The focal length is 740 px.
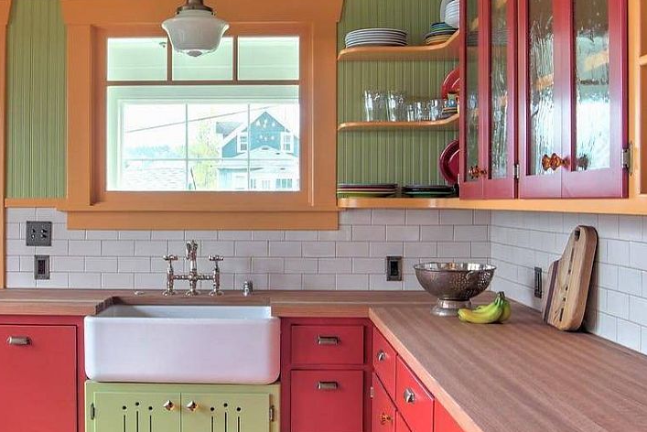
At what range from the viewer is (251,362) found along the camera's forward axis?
272cm

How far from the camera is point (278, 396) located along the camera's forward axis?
2760mm

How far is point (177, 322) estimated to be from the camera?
268cm

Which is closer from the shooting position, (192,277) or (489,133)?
(489,133)

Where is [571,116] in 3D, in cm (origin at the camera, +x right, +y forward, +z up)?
(58, 185, 24)

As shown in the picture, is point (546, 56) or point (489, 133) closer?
point (546, 56)

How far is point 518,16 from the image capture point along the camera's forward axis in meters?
2.19

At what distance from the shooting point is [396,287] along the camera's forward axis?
3.36 meters

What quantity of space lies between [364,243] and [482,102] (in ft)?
3.31

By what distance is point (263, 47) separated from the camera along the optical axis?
335cm

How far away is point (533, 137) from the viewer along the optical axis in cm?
212

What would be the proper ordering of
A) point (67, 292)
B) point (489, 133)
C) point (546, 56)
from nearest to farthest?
point (546, 56), point (489, 133), point (67, 292)

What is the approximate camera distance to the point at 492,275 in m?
2.77

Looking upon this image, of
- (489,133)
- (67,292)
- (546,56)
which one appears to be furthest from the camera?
(67,292)

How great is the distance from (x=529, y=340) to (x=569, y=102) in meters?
0.72

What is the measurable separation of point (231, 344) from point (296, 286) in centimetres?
68

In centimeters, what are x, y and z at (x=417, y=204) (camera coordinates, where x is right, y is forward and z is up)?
(37, 306, 5)

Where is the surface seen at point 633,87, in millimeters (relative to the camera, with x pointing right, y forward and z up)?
(609, 1557, 257)

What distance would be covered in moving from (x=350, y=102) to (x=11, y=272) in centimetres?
170

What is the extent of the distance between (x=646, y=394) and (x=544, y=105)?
30.6 inches

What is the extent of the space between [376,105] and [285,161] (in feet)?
1.55

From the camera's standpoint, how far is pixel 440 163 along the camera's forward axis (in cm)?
317

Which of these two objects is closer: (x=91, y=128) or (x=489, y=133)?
(x=489, y=133)
